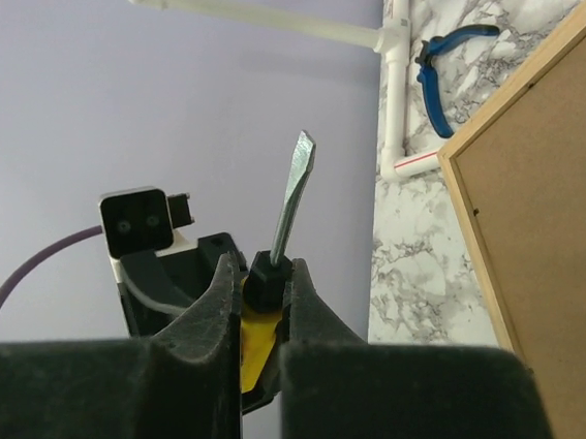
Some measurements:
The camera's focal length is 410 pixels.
Input: Given the point at <230, 80> and the point at <401, 38>, return the one farther from the camera.
Output: the point at <230, 80>
Input: Given the point at <130, 105> and the point at <436, 34>, return the one farther from the camera.
Output: the point at <130, 105>
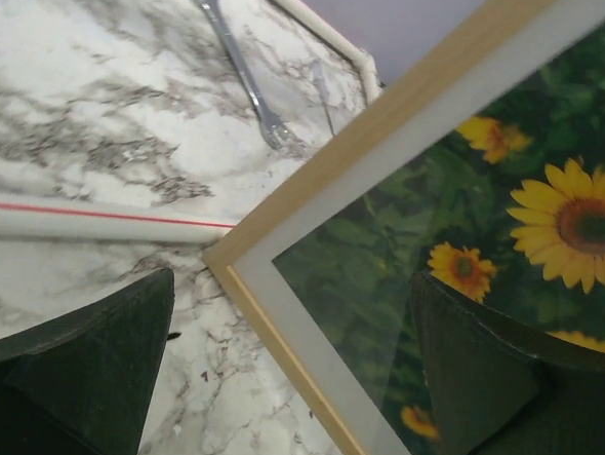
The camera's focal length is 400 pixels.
Input: Given the point at <98, 401> and the point at <535, 447>, return the one farther from the camera.
Output: the point at <98, 401>
Input: Given the point at <8, 101> and the point at <288, 53>, return the one farther from the camera.
Output: the point at <288, 53>
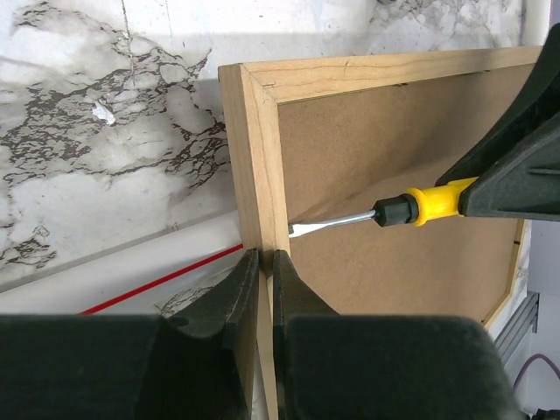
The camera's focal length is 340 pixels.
Input: Given the point at <269, 158> and the point at <378, 131>, return the one farther from the camera.
Output: the point at <378, 131>
Input: Given the point at <404, 13> and the point at <544, 182>, return the one farther from the camera.
Output: the point at <404, 13>
